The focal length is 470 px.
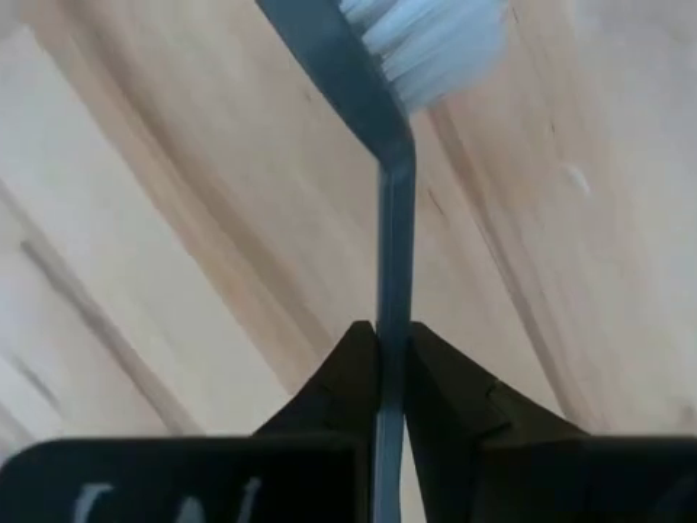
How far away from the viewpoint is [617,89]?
0.461 feet

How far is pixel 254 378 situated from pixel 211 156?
0.285 ft

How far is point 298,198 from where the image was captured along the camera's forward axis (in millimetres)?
157

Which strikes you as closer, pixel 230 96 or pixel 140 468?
pixel 140 468

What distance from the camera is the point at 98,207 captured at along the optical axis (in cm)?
16.1

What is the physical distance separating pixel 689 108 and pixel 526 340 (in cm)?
9.1

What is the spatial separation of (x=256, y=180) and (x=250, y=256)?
2.7 cm

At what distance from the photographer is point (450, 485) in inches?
2.74

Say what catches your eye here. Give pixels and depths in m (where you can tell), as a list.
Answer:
- worktop [100, 247]: 0.167 m
- grey brush [389, 205]

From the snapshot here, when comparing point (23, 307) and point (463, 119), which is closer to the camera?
point (463, 119)

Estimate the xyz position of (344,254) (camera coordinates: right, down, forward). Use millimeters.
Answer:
(-1, -2, 164)

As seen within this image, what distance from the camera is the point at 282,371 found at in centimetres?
18.3

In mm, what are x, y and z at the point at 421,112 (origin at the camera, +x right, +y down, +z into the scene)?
(23, -46, 146)

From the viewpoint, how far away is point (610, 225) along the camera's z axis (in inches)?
6.16

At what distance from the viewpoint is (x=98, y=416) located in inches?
7.70

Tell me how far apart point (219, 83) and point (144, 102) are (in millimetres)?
25

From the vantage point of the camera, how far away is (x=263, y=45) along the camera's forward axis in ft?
0.46

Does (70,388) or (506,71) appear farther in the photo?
(70,388)
